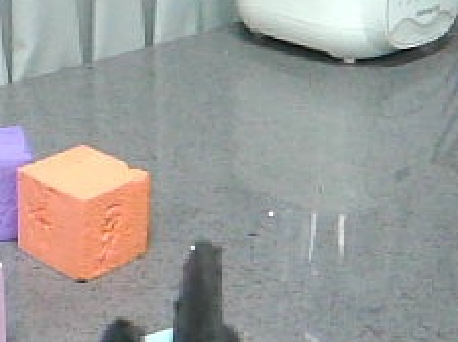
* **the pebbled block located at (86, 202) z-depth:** 60.3 centimeters
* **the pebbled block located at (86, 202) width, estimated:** 8.1 centimeters
